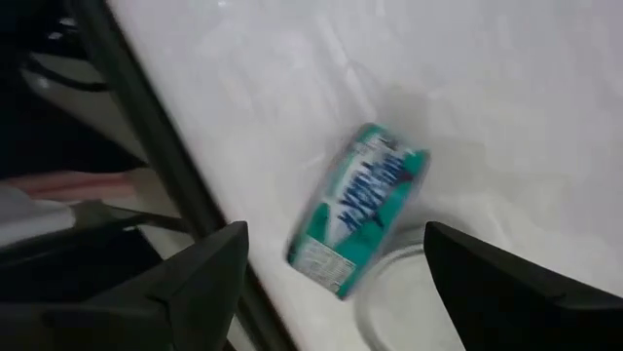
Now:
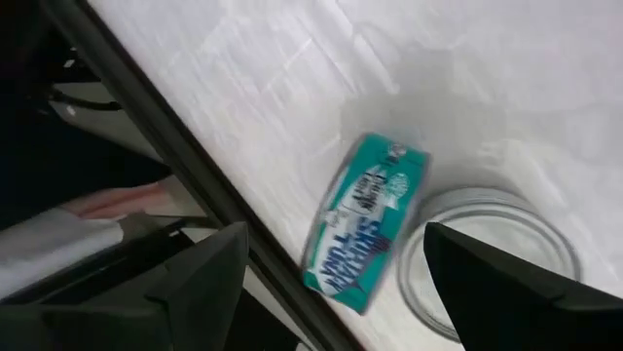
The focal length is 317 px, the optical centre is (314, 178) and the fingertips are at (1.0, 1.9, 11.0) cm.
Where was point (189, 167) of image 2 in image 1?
[171, 164]
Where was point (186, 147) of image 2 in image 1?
[170, 143]
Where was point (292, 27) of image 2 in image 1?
[290, 49]
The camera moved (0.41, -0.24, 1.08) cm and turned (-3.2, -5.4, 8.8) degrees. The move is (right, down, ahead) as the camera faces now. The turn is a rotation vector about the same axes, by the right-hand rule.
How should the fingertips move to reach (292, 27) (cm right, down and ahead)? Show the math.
In image 1: (290, 49)
Lens distortion: small
Without the rotation = (290, 49) rotated by (3.2, 5.4, -8.8) degrees = (298, 32)
Parallax in x = 298 - 292 = 6 px, too small to triangulate
Depth by eye ≈ 18.7 cm
Right of the camera = (x - centre x) · depth / focal length = (292 - 314) · 18.7 / 317 = -1.3 cm
Down from the camera = (y - centre y) · depth / focal length = (27 - 178) · 18.7 / 317 = -8.9 cm
From the fingertips = (right, down, depth) - fingertips = (-1.3, -8.9, 18.7) - (1.0, 1.9, 11.0) = (-2.3, -10.8, 7.7) cm
Between the fingers? no
